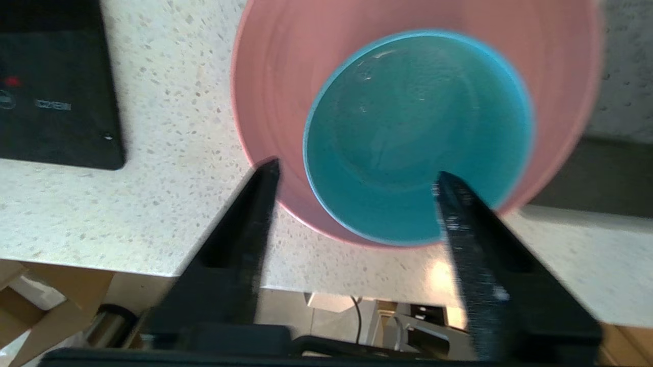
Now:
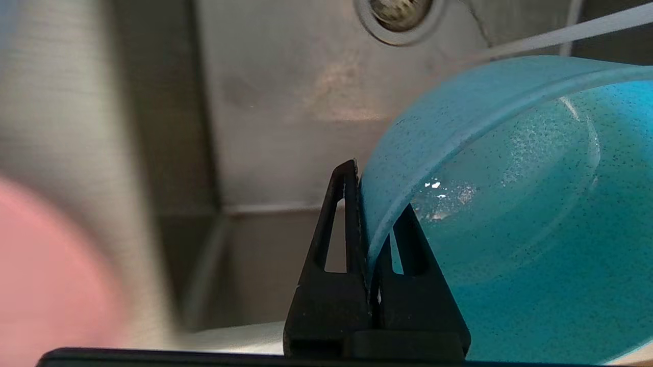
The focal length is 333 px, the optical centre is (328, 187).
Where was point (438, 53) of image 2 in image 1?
out of view
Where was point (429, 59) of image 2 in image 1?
out of view
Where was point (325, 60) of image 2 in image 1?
out of view
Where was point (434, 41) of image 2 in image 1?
out of view
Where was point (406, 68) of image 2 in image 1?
out of view
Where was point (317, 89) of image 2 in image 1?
out of view
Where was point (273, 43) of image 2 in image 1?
out of view
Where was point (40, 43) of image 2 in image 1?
out of view
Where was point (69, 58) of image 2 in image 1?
out of view
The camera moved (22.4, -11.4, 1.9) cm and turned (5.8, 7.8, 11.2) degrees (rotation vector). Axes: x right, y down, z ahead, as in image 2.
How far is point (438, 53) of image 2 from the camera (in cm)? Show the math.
Match in image 1: out of view, so can't triangulate
Depth ≈ 42.9 cm
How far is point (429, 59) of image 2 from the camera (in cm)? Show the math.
Match in image 1: out of view, so can't triangulate
Depth ≈ 43.1 cm
